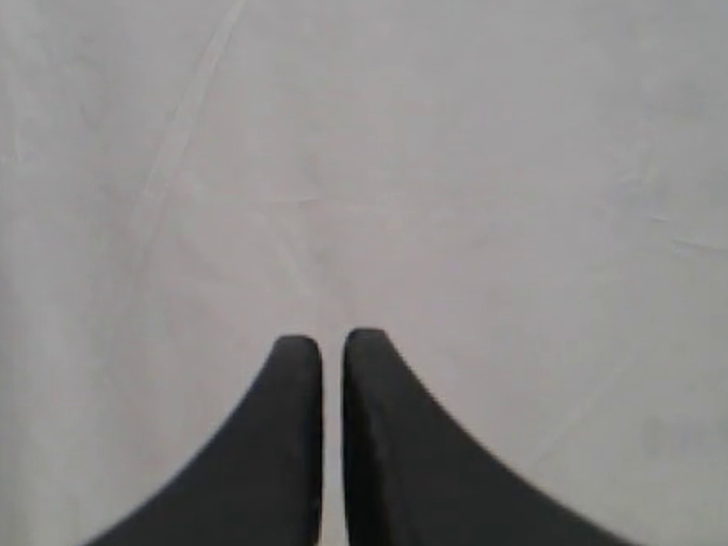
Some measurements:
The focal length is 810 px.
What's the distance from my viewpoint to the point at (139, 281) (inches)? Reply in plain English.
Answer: In this image, the depth of the point at (139, 281) is roughly 30.6 in.
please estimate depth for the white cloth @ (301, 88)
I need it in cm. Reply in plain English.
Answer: The range from the camera to the white cloth @ (301, 88) is 76.0 cm.
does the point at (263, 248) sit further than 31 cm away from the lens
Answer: yes
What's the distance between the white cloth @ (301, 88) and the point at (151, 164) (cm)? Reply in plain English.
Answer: In the real scene, the white cloth @ (301, 88) and the point at (151, 164) are separated by 16.6 cm, point to point.
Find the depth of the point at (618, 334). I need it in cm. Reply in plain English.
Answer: The range from the camera to the point at (618, 334) is 71.7 cm.
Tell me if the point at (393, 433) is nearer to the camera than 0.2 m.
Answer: yes
